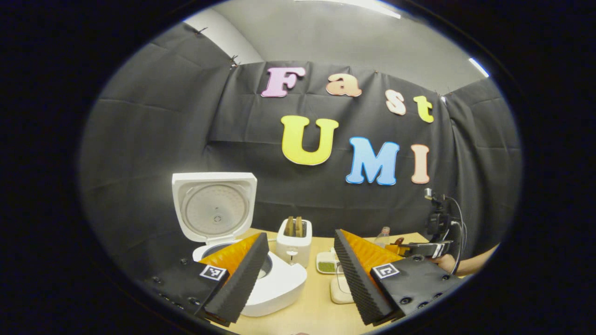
Any idea how far the spot at pixel (351, 77) is from the spot at pixel (314, 193)?
Options: 73.3 inches | 40.6 inches
=> 40.6 inches
Could you estimate how far the spot at pixel (285, 140) is from the camera?
Options: 21.6 inches | 36.2 inches
=> 36.2 inches
how far is it the spot at pixel (285, 140) to the spot at pixel (210, 88)
Options: 9.5 inches | 29.1 inches | 16.6 inches | 50.9 inches
=> 29.1 inches
camera distance: the spot at pixel (217, 259) less than the spot at pixel (351, 77)?
Options: Yes | No
=> Yes
